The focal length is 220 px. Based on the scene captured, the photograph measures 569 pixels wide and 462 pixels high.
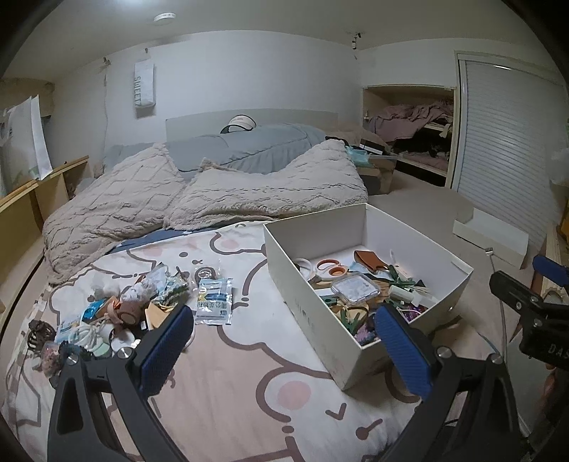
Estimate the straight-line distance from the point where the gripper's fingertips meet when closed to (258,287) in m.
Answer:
0.308

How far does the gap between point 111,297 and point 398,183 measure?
1323 mm

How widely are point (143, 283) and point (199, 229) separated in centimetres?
31.8

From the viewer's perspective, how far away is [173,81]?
882 mm

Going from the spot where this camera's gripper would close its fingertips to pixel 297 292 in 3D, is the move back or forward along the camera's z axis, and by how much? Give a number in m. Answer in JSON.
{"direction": "forward", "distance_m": 0.179}

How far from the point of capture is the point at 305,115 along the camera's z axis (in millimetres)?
1286

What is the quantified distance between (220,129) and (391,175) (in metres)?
0.982

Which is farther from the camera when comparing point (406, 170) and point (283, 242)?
point (406, 170)

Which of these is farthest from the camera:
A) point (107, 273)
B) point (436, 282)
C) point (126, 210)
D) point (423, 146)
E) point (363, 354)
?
point (423, 146)

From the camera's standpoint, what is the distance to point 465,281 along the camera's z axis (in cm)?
24.4

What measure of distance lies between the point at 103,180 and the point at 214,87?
0.828 m

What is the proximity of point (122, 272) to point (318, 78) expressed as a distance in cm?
154.5

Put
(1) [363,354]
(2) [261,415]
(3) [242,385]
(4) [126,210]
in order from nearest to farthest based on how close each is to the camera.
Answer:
(1) [363,354], (2) [261,415], (3) [242,385], (4) [126,210]

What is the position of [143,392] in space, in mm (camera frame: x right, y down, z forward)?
(-51, 55, 54)

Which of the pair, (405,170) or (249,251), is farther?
(405,170)

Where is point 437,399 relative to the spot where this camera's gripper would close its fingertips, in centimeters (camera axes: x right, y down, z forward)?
(4.8, 1.3, -8.9)

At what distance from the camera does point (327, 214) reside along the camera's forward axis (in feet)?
1.537

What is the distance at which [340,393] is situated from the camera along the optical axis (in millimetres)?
236

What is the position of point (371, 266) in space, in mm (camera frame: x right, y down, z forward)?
(180, 44, 413)

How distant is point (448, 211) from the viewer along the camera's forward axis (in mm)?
768

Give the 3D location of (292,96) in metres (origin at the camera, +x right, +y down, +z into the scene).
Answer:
(0.067, -0.962, 1.190)

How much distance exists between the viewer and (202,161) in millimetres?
888

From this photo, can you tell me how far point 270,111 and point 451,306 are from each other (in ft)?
4.481

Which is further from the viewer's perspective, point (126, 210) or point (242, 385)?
point (126, 210)

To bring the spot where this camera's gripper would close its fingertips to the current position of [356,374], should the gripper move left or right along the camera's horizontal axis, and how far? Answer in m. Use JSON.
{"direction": "right", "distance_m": 0.086}

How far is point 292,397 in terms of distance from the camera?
0.236m

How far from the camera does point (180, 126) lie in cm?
104.4
